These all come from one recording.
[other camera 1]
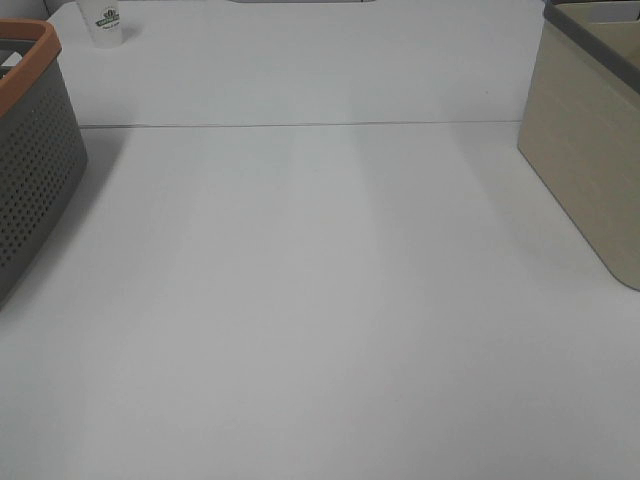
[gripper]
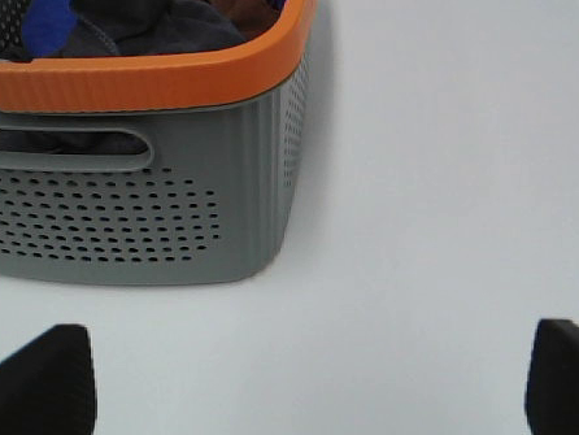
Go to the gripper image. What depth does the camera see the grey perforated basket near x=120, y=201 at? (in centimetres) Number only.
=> 35.9
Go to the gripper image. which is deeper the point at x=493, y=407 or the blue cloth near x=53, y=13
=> blue cloth near x=53, y=13
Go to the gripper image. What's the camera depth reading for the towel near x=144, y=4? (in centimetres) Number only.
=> 46.3
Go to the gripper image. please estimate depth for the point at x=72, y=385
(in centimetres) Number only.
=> 11.1
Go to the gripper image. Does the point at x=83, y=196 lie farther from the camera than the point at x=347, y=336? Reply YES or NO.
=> NO.
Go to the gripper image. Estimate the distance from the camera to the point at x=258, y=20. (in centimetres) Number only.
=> 49.0
